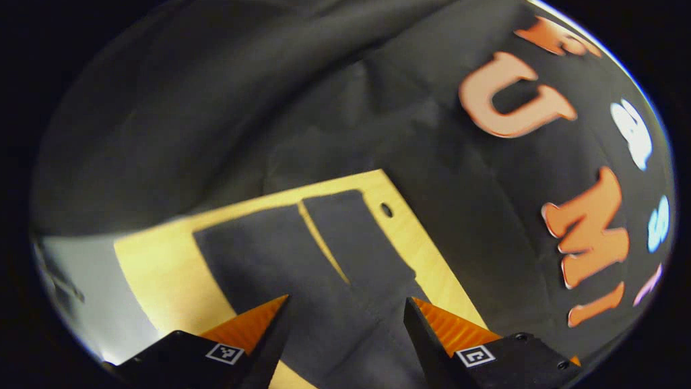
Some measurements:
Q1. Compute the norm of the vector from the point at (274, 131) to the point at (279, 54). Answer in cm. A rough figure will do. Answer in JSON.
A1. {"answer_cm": 41}

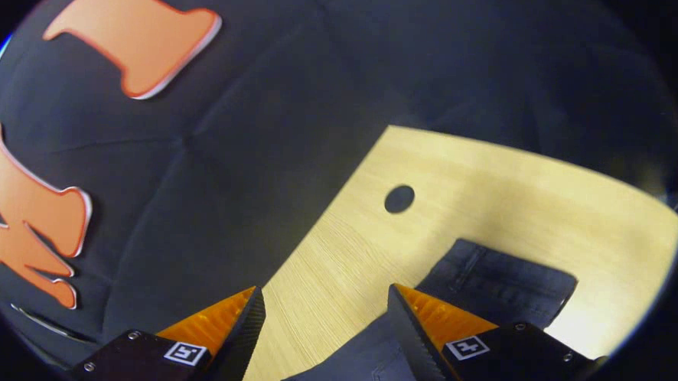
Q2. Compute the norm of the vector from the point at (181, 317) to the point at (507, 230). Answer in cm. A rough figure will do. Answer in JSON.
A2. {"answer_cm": 60}

